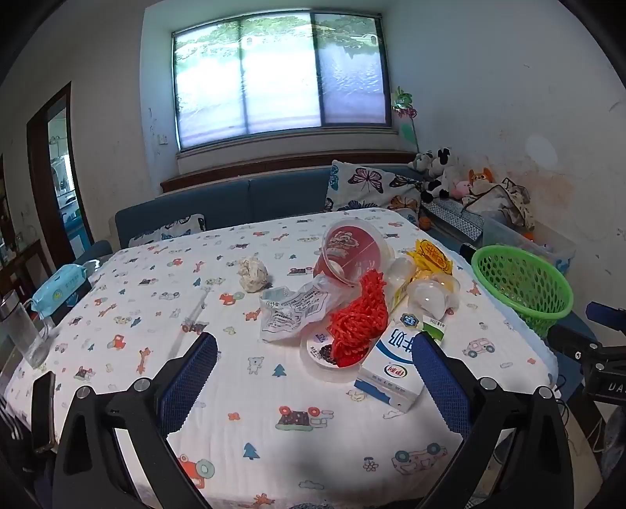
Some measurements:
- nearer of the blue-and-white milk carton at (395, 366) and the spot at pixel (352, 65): blue-and-white milk carton at (395, 366)
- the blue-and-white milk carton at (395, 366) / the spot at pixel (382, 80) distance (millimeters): 2517
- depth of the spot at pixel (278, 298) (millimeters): 325
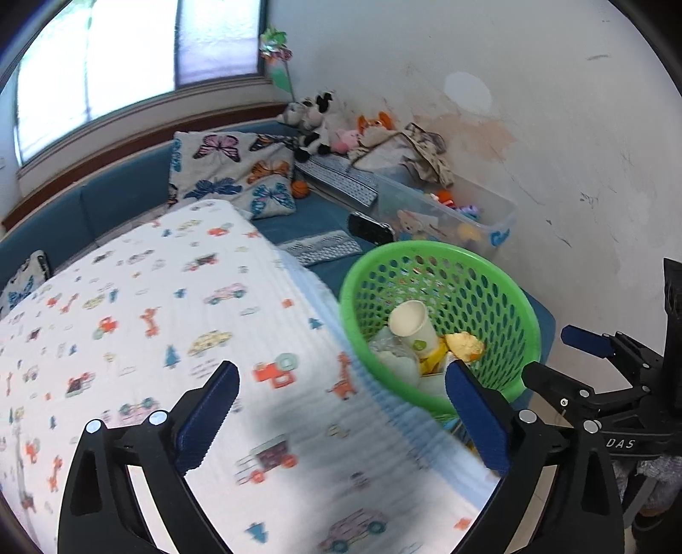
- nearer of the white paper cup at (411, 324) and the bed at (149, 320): bed
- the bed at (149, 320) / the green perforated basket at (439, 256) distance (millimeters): 423
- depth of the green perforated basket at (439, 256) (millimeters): 393
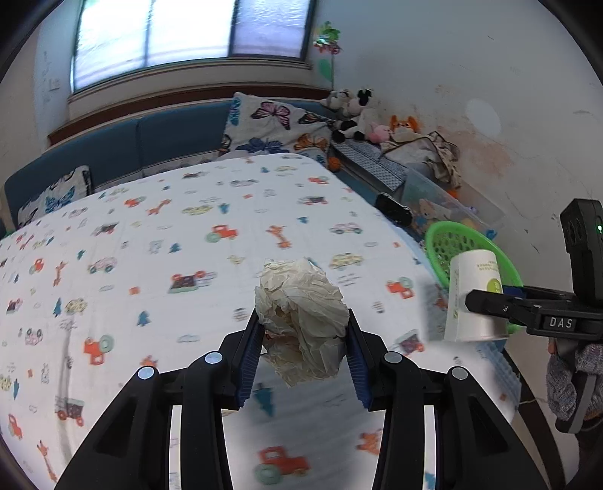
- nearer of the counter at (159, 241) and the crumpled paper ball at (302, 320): crumpled paper ball
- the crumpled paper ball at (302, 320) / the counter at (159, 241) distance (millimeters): 280
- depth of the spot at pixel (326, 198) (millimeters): 413
